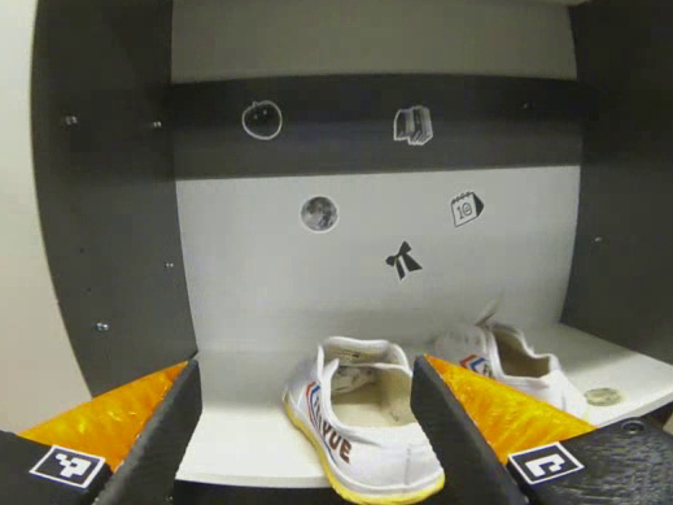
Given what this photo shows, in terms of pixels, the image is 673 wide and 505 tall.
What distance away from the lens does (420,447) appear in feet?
0.620

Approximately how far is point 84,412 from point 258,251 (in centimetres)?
35.6

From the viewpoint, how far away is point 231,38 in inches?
14.66

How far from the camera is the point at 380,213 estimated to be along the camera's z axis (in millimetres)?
450

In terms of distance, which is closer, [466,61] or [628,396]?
[628,396]

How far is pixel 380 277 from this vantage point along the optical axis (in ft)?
1.559

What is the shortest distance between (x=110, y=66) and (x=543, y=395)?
1.274 ft

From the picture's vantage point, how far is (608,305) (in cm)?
40.9

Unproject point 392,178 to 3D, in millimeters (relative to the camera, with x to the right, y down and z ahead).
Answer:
(61, -90, 439)

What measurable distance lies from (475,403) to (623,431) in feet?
0.168

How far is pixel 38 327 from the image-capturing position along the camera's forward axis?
0.559ft

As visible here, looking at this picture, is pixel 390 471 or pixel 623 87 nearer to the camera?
pixel 390 471

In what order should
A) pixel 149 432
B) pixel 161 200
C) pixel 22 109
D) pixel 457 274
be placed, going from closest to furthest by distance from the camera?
pixel 149 432
pixel 22 109
pixel 161 200
pixel 457 274

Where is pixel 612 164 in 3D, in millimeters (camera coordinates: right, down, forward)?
(310, -97, 378)

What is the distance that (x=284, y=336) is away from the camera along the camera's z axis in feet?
1.605

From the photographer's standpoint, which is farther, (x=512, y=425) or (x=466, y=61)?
(x=466, y=61)

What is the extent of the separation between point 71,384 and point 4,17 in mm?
223

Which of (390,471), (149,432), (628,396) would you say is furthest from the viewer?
(628,396)

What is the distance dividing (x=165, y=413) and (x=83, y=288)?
16.3 cm

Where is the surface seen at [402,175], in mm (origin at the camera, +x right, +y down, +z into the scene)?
(73, -93, 439)

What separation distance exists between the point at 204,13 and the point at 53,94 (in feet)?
0.878

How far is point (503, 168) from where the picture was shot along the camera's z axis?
445 millimetres

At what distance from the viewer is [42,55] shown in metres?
0.154
